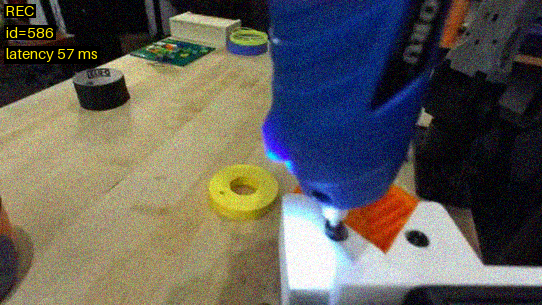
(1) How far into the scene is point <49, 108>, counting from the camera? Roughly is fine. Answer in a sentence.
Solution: It's 56 cm away.
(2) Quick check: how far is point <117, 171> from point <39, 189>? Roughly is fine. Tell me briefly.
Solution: Best guess: 9 cm.
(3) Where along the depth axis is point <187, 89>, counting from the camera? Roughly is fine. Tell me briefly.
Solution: Estimated at 66 cm.
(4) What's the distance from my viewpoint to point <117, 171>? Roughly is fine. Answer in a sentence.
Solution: It's about 43 cm away.
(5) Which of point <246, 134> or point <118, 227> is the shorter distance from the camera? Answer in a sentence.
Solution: The nearer one is point <118, 227>.
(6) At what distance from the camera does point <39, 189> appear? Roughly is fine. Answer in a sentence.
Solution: The camera is 39 cm from point <39, 189>.
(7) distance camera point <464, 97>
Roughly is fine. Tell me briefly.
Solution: 38 cm, roughly.
